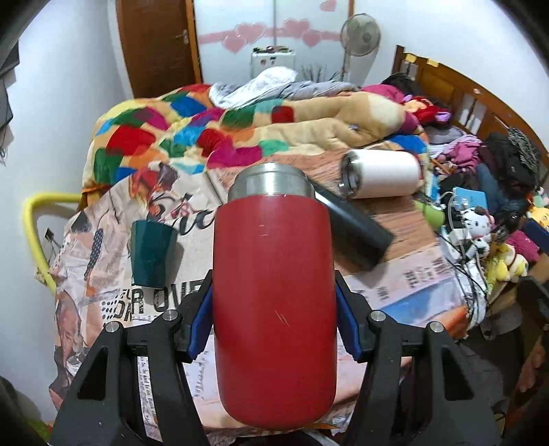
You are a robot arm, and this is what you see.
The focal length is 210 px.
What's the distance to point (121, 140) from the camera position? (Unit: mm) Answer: 508 millimetres
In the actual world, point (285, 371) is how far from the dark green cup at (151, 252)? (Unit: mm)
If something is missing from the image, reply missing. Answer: 241 millimetres
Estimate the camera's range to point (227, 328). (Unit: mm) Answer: 77 millimetres
